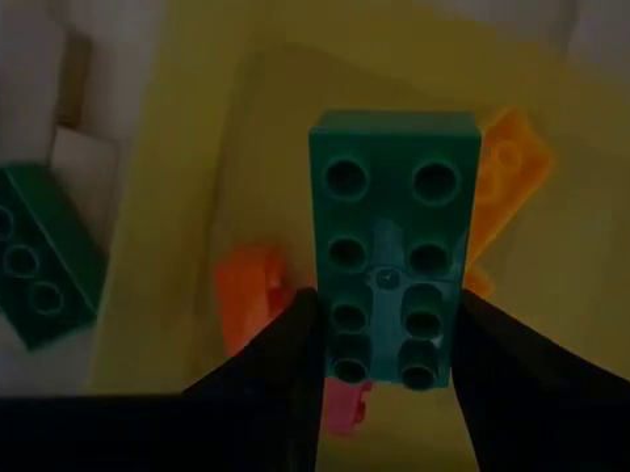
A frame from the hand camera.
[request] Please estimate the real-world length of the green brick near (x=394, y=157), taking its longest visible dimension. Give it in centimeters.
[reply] I'd say 6.2 cm.
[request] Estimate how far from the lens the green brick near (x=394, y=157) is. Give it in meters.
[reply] Around 0.078 m.
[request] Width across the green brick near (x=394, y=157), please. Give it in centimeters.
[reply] About 3.1 cm across.
